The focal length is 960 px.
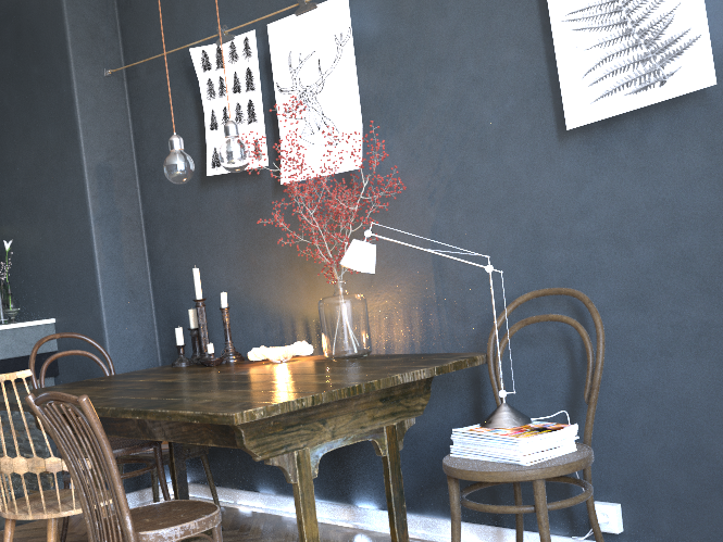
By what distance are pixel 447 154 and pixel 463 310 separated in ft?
1.82

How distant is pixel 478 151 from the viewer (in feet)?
11.1

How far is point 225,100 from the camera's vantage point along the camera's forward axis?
414cm

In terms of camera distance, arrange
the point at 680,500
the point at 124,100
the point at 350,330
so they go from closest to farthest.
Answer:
the point at 680,500
the point at 350,330
the point at 124,100

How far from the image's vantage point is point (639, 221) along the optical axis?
299cm

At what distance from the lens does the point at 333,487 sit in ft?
13.2

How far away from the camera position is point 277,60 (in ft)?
12.8

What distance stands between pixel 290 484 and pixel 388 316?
999 mm

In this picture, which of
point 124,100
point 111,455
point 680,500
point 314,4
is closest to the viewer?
point 111,455

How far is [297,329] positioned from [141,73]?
159 centimetres

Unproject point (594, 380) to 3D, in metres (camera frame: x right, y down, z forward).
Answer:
(0.69, 0.33, 2.92)

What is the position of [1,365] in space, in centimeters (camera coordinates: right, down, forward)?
(-182, 48, 474)

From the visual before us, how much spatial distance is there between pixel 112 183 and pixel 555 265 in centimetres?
243

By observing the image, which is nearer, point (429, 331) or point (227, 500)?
point (429, 331)

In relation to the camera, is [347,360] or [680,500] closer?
[680,500]

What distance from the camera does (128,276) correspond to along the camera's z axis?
474 cm

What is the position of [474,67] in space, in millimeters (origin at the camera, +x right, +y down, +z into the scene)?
(381, -690, 3358)

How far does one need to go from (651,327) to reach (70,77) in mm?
3017

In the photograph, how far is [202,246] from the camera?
4499mm

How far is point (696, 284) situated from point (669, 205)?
0.24 metres

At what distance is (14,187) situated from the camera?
16.8 ft

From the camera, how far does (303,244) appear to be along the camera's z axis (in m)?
4.02
